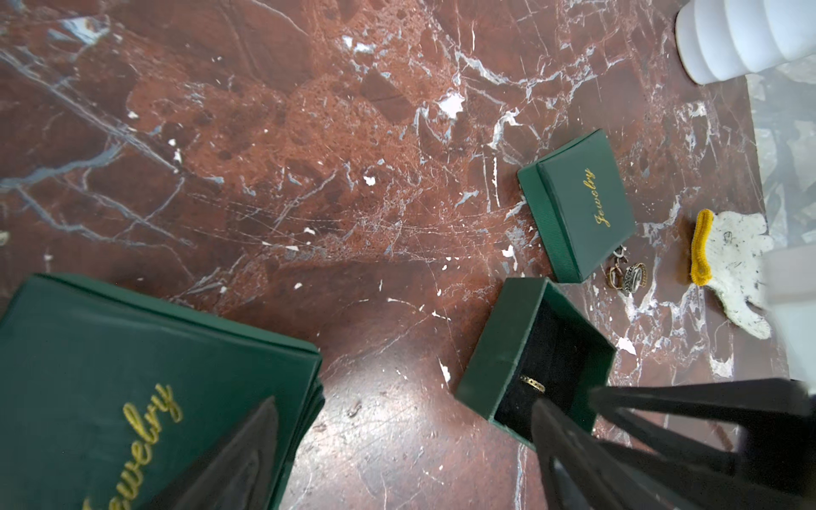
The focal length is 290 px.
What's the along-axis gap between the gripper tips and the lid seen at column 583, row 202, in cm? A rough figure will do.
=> 14
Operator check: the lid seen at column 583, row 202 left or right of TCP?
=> right
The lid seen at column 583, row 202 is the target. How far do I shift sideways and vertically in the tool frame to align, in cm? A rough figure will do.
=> 13 right, then 3 up
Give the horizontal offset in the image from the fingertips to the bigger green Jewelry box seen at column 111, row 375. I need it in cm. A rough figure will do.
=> 8 left
